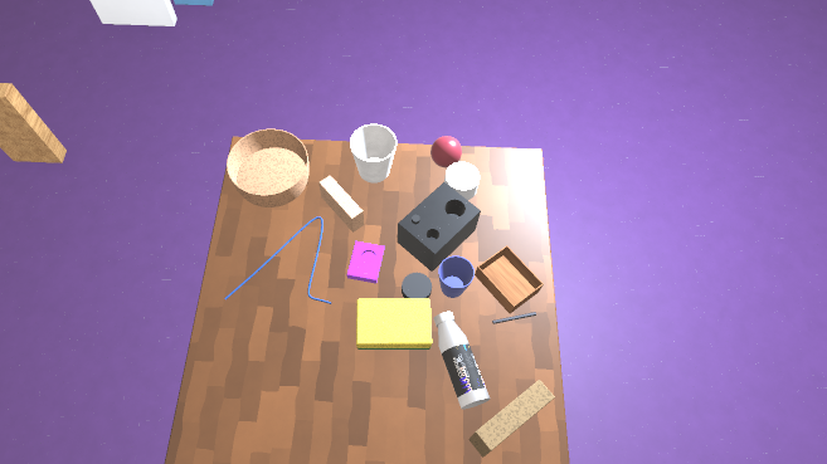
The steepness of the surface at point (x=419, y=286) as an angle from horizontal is 0 degrees.
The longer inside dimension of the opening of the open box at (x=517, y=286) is 3.2 in.
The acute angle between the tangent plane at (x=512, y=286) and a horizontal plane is 0 degrees.
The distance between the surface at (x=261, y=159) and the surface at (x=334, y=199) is 7.3 in.
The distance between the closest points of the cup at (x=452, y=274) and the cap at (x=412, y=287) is 0.5 in.
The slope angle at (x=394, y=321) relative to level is 0 degrees.
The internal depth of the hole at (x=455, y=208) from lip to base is 1.7 in.
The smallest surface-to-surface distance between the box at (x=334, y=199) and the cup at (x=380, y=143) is 1.9 in.
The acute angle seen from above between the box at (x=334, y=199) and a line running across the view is 50 degrees.
